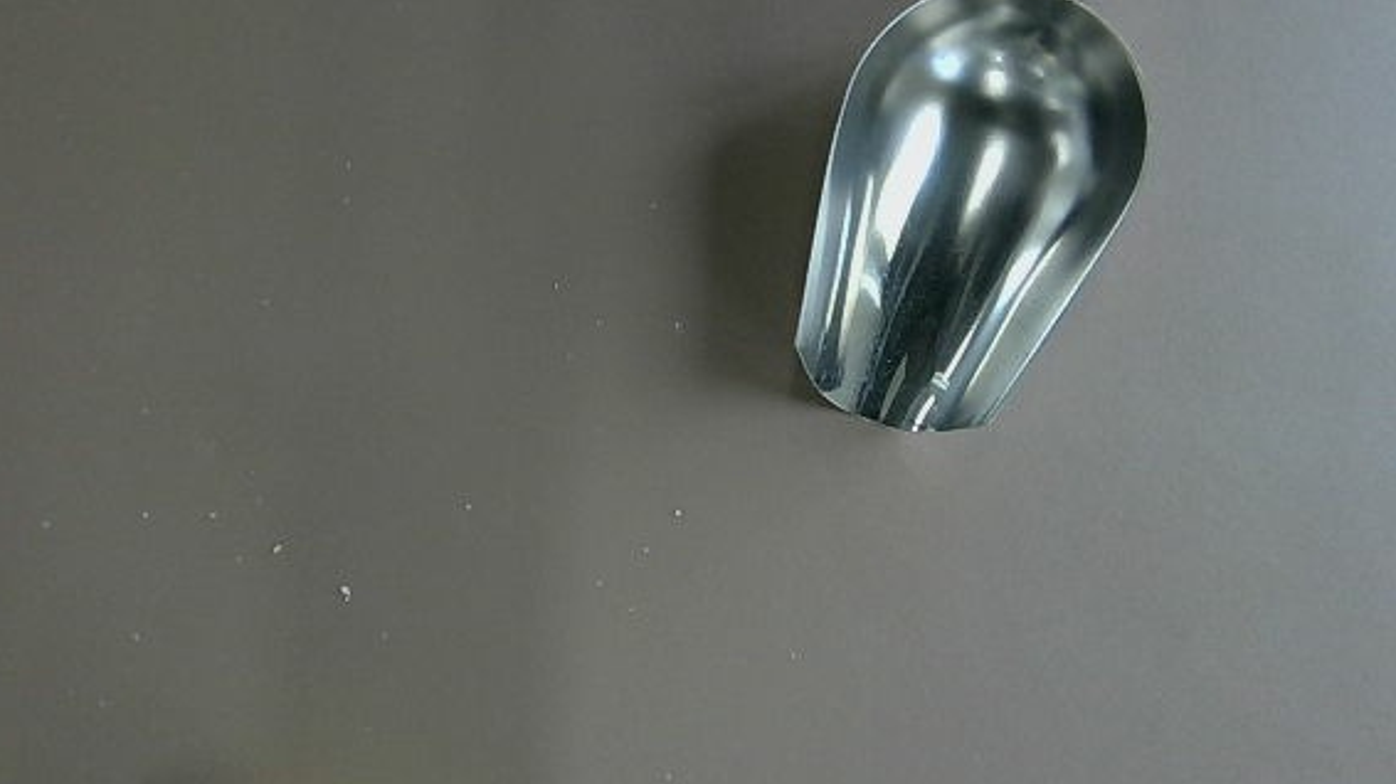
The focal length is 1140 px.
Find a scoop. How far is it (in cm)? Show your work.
Location: (987, 146)
Endpoints: (879, 35), (1143, 101)
Apparent span = √((1143 - 879)² + (101 - 35)²) = 272 px
Actual span ≈ 8.6 cm
Distance = focal length · actual span / apparent span = 1140 · 8.6 / 272 = 36.0 cm
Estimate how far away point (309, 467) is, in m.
0.39
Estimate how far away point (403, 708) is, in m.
0.38
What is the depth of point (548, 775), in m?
0.38
